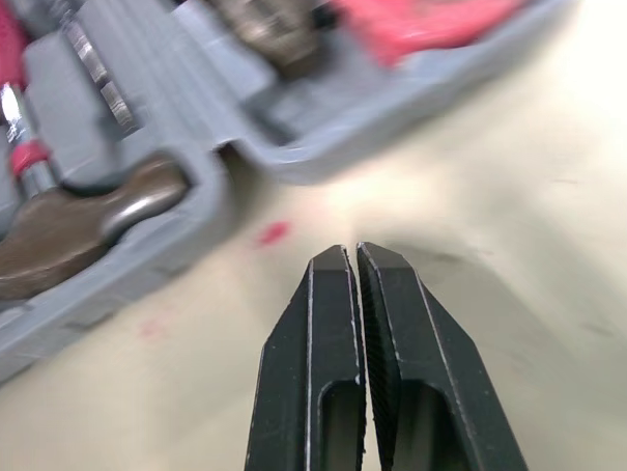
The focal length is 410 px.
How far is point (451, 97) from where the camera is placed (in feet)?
0.389

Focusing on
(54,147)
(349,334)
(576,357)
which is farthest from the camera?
(54,147)

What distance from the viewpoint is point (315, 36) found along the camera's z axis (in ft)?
0.411

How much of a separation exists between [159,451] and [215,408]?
0.018 meters

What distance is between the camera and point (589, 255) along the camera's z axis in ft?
0.356

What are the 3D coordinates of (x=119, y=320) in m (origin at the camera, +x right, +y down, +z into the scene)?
(-0.055, 0.024, 0.116)

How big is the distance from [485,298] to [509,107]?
58mm

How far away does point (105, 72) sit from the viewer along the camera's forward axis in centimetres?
13.5

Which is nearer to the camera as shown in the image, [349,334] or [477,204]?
[349,334]

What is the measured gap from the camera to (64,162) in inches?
4.74

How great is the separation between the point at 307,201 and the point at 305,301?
52mm

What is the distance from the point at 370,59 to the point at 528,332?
9.3 cm

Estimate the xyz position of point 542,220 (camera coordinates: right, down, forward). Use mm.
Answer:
(65, -4, 114)

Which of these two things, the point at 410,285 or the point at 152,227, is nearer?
the point at 410,285

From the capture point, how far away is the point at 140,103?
12.8cm

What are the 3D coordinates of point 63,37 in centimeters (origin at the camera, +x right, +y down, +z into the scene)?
(-8.9, -7.1, 14.4)

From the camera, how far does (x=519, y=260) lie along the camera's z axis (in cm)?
11.1

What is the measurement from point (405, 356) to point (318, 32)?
4.23 inches

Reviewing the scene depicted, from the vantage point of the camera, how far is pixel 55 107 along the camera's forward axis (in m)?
0.130

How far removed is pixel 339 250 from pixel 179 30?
9.6 centimetres

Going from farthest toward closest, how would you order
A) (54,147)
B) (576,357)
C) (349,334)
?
(54,147)
(576,357)
(349,334)

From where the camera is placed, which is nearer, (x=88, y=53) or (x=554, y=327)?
(x=554, y=327)

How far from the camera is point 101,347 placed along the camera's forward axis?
11.4 centimetres
